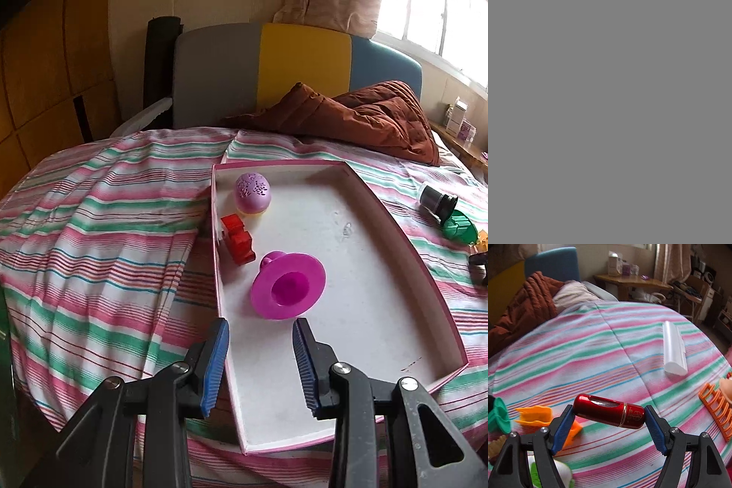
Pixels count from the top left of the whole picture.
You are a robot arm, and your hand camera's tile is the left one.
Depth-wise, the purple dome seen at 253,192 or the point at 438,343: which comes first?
the point at 438,343

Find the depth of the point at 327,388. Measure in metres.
roughly 0.063 m

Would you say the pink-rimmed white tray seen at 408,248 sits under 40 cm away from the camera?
yes

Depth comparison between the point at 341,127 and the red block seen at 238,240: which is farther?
the point at 341,127

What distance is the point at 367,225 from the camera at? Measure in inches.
roughly 9.4 in

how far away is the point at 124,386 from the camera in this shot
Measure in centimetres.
roughly 6.2 cm

